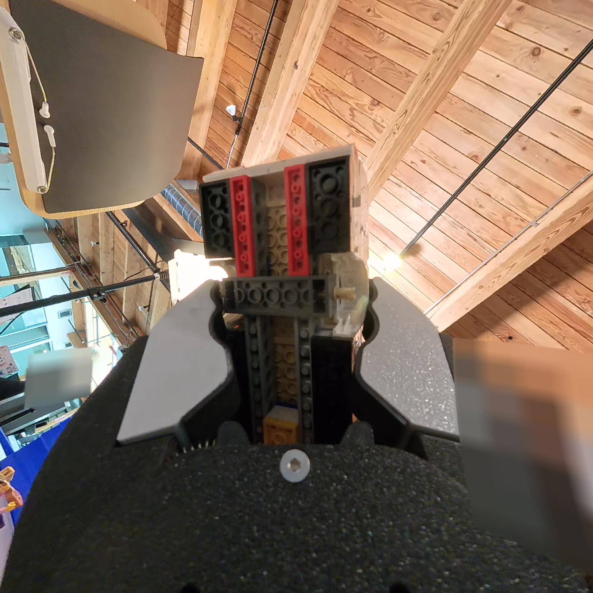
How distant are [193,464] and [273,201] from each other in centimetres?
9.3

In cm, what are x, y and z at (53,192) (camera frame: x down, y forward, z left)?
(-17.6, 42.2, 41.3)

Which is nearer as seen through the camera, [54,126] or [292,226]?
[292,226]

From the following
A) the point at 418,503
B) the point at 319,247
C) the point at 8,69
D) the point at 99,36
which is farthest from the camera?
the point at 99,36

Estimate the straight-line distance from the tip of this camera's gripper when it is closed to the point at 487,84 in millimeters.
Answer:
2580

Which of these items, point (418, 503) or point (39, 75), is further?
point (39, 75)

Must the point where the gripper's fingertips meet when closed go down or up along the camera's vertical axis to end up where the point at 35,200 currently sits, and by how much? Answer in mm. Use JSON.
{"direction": "up", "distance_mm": 149}

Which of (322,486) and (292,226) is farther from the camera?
(292,226)

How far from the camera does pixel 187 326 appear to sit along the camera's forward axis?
0.091 m

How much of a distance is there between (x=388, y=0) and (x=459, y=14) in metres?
0.819

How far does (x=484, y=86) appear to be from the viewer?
1.771m

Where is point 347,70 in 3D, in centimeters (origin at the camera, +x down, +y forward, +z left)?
(-203.2, 224.0, -46.0)

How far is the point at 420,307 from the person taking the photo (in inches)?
95.84

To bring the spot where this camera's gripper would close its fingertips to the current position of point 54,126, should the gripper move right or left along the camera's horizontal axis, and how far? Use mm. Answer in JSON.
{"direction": "left", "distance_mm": 359}

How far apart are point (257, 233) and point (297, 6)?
9.744 feet

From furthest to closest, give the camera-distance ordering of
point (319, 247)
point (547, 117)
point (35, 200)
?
point (547, 117), point (35, 200), point (319, 247)

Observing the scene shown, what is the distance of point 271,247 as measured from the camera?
4.28 inches

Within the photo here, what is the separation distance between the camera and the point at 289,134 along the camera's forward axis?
9.010 ft

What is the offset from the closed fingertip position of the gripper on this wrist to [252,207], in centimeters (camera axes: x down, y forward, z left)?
(-2.6, -4.4, 1.7)

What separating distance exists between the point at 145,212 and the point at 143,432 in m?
4.233

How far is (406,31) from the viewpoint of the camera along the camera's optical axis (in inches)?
76.16

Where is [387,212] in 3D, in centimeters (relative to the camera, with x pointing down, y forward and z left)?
(-80.1, 238.4, -86.9)

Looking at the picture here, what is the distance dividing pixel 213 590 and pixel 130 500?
2.1cm

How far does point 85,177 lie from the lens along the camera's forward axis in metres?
0.449

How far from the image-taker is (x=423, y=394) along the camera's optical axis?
0.222 feet

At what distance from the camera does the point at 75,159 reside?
1.375 ft

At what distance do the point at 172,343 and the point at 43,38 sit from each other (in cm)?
48.9
